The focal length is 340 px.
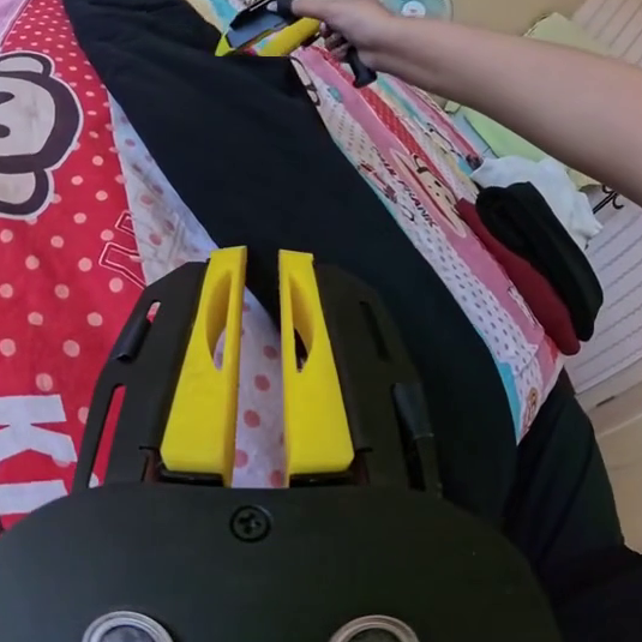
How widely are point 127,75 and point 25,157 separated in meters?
0.13

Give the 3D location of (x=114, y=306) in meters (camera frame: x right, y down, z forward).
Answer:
(-0.101, -0.004, 0.147)

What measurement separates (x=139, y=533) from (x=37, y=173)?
21.2 cm

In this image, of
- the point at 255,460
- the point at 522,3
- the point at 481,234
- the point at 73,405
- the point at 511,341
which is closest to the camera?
the point at 73,405

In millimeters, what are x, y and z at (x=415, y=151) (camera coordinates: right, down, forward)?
(209, -343, 643)

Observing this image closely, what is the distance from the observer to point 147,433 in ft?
0.21

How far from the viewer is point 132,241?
16.7 centimetres

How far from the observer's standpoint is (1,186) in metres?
0.13

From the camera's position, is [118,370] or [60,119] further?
[60,119]

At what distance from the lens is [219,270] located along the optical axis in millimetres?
106

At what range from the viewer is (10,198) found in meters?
0.13

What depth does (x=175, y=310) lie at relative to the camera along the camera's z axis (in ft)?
0.30

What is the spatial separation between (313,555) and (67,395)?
122 mm

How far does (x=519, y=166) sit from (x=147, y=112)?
0.88m

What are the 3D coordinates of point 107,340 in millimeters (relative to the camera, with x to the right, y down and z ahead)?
(-98, 12, 138)

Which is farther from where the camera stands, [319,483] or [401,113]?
[401,113]

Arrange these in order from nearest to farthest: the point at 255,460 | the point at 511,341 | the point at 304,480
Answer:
the point at 304,480 → the point at 255,460 → the point at 511,341

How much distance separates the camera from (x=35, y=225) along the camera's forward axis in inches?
5.29

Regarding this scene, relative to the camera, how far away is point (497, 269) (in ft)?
1.80

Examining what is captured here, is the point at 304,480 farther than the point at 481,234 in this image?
No

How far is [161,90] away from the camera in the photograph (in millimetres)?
211

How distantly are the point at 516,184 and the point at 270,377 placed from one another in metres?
0.81
